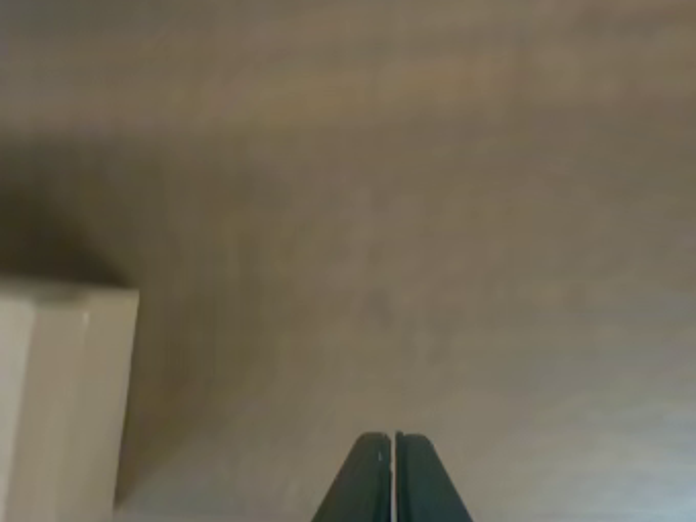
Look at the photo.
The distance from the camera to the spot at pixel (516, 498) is 0.371 meters.
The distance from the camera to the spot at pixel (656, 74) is 0.359 meters.
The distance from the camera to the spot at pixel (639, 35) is 0.361 meters.
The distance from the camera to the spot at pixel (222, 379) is 0.408 meters.
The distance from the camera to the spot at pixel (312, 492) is 0.395 meters.
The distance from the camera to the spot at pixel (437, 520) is 0.069 meters.
